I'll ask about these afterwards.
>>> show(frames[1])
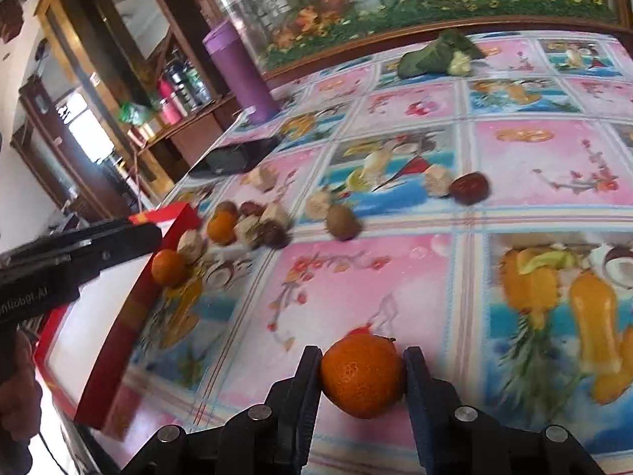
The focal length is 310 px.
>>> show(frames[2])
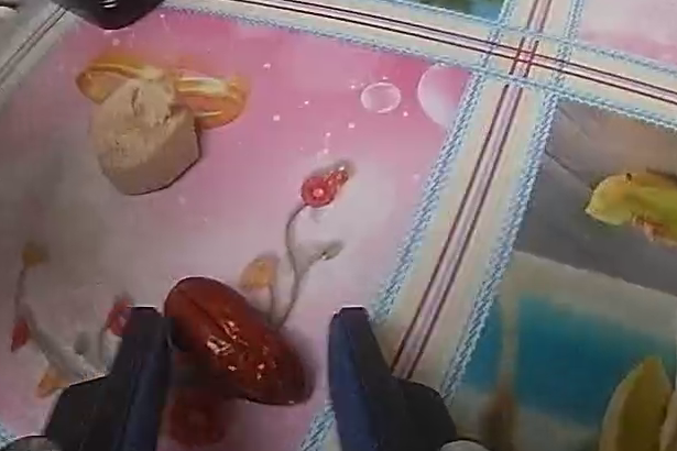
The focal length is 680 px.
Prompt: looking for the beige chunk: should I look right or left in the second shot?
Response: left

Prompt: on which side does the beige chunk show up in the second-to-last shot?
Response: right

